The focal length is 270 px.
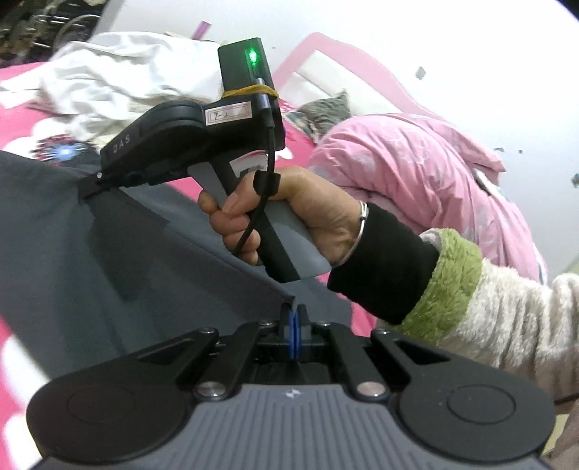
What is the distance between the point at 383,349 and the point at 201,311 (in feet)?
0.77

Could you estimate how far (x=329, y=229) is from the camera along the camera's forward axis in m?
0.21

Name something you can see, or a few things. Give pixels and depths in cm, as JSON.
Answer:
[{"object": "grey trousers", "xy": [109, 260], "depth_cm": 23.7}, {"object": "pink quilted jacket", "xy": [416, 170], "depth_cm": 51.3}]

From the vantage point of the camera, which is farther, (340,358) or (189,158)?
(189,158)

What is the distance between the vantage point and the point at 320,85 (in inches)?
51.88

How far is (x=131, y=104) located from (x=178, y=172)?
1.130 ft

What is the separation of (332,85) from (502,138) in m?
1.10

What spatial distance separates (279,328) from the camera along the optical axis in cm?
10.5

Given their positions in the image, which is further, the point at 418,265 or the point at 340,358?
the point at 418,265

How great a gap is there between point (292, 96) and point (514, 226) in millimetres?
1314

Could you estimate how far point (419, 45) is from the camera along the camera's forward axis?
1.11 m

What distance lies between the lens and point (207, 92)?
0.47 metres

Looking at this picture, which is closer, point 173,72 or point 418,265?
point 418,265

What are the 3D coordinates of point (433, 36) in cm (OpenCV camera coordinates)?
(83.1, -124.0, 105.1)

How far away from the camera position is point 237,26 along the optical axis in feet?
4.63

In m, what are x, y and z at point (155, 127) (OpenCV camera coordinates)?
(-0.088, -0.078, 0.146)

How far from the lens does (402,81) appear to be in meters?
1.24

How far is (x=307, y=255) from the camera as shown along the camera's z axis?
20.0 centimetres
